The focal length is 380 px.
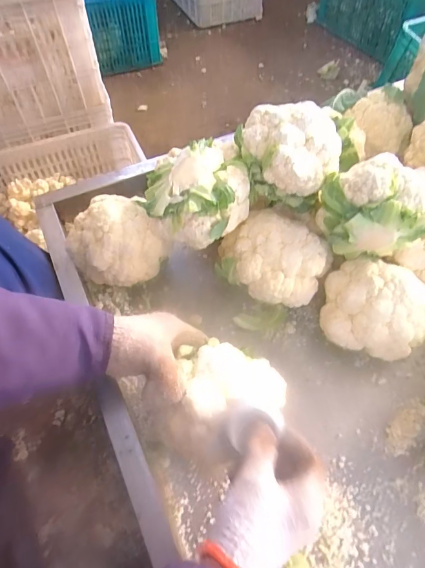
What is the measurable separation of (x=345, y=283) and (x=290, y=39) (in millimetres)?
1470

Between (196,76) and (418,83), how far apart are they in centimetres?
103.5

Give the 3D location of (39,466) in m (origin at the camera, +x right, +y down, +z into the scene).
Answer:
(-0.356, 0.373, 0.774)

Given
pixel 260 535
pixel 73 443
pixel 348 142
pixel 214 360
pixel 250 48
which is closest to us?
pixel 260 535

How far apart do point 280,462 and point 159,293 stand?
0.360 meters

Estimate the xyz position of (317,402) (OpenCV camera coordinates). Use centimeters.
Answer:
(14.7, 16.5, 52.9)

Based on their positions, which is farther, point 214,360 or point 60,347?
point 214,360

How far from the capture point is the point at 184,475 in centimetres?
47.6

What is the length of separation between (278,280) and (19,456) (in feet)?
2.161

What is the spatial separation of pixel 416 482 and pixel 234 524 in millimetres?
295

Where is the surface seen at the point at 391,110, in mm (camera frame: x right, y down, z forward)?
(334, -325, 707)

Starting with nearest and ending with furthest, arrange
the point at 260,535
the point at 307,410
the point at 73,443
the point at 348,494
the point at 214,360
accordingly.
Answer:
the point at 260,535 → the point at 214,360 → the point at 348,494 → the point at 307,410 → the point at 73,443

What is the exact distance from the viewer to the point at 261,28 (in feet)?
5.418

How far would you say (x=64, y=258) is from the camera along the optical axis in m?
0.561

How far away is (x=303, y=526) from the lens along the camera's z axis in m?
0.315

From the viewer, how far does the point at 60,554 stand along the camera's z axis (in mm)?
688

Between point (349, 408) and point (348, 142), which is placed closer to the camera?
point (349, 408)

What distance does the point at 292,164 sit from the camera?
0.497 metres

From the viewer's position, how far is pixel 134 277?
0.556 meters

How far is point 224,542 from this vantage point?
1.002ft

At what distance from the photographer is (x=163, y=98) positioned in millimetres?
1475

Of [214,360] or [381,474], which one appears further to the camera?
[381,474]

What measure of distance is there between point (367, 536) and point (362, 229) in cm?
36.9
